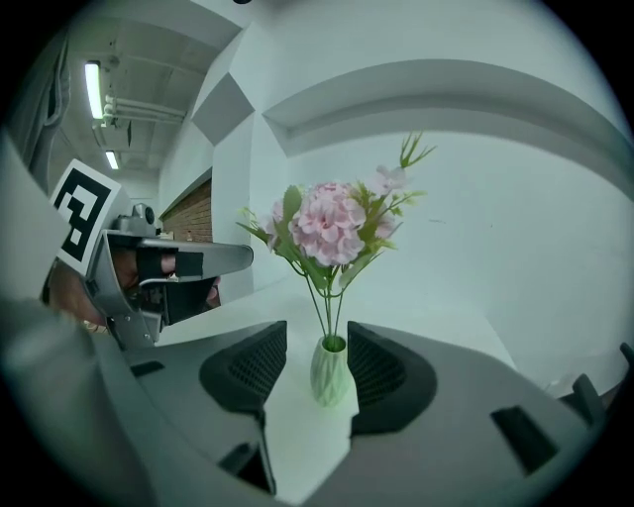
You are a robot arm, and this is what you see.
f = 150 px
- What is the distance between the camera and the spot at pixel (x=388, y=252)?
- ~441 millimetres
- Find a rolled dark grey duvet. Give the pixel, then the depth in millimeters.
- No rolled dark grey duvet visible
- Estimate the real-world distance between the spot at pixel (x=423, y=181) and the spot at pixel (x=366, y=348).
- ~465 millimetres
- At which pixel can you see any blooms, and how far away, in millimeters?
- (x=333, y=222), 83 millimetres
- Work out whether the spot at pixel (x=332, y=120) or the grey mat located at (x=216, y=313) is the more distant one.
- No grey mat in this image
